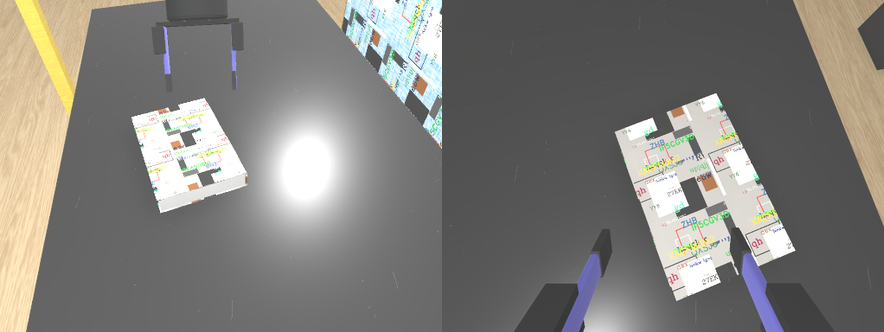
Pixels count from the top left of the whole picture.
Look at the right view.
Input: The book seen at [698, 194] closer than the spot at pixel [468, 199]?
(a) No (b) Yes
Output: (b) Yes
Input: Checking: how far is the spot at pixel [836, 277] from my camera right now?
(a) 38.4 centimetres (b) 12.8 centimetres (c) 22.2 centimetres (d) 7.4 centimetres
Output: (c) 22.2 centimetres
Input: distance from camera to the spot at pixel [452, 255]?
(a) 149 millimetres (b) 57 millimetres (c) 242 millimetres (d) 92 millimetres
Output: (c) 242 millimetres
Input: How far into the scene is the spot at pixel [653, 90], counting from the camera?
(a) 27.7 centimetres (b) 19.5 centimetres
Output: (a) 27.7 centimetres
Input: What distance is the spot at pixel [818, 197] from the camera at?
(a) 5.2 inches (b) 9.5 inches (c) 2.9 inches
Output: (b) 9.5 inches
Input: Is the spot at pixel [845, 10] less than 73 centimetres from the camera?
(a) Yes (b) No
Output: (b) No
